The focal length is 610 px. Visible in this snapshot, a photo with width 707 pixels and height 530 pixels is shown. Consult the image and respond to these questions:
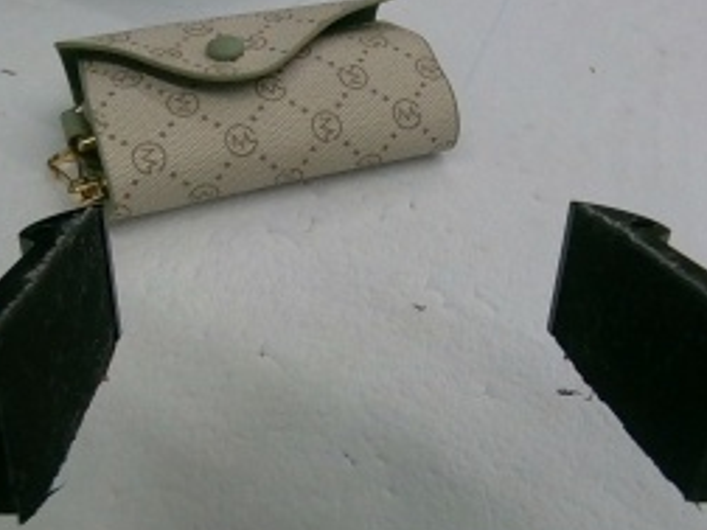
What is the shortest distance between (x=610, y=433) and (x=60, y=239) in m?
0.12

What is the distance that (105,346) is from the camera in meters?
0.10

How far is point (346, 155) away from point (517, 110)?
71 mm

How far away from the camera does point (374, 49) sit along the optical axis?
0.18 m

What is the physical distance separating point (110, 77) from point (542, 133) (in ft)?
0.44

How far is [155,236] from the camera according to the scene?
0.522 feet

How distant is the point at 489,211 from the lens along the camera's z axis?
0.18 meters

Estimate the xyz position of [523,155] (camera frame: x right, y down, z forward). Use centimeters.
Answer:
(5.2, -3.4, 19.6)

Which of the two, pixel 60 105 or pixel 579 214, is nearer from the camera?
pixel 579 214

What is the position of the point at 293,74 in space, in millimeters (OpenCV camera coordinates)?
(-17, -52, 167)

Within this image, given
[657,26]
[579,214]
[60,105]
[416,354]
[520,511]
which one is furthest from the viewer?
[657,26]

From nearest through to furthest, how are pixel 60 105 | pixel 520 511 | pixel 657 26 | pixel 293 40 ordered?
pixel 520 511 < pixel 293 40 < pixel 60 105 < pixel 657 26

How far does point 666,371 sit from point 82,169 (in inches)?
5.72

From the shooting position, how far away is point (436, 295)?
0.16m

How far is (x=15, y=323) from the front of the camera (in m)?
0.07

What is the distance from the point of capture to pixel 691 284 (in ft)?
0.26

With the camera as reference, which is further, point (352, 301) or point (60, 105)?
point (60, 105)

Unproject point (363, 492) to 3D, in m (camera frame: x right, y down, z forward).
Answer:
(0.002, 0.046, 0.124)

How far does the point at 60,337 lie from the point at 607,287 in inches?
3.12

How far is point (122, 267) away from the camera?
151mm

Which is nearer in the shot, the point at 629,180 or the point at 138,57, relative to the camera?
the point at 138,57

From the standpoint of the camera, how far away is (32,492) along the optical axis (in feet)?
0.23

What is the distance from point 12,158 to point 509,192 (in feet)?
0.48
